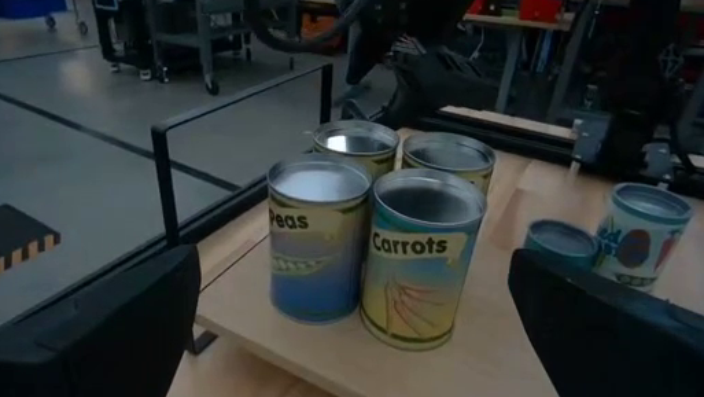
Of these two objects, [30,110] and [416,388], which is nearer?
[416,388]

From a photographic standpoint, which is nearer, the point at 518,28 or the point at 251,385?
the point at 251,385

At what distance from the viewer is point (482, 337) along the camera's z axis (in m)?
0.311

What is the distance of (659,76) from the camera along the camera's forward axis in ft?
1.869

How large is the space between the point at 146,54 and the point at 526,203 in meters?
4.046

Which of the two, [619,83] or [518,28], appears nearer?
[619,83]

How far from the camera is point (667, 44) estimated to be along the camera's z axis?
0.555 meters

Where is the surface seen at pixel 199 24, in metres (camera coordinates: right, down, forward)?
(-1.226, -1.402, 3.483)

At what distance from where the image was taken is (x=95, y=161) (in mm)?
2447

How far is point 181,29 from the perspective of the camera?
3.735 m

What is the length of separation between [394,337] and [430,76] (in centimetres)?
18.8

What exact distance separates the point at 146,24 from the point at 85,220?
2.477m

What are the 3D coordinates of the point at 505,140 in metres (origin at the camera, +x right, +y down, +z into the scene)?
(0.242, -0.091, 0.716)

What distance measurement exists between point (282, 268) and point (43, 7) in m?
5.897

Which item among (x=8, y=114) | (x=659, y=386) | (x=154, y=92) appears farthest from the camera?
(x=154, y=92)

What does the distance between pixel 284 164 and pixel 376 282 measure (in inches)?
3.89

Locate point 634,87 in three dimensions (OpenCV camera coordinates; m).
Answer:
(0.363, -0.143, 0.588)

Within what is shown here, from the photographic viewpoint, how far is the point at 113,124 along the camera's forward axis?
2.917 m

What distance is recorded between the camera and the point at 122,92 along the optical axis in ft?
11.422

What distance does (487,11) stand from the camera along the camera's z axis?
9.008 feet

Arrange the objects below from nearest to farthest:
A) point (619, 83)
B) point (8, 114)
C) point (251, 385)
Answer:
point (251, 385), point (619, 83), point (8, 114)

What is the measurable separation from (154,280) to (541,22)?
112.54 inches

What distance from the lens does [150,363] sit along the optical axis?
3.12 inches
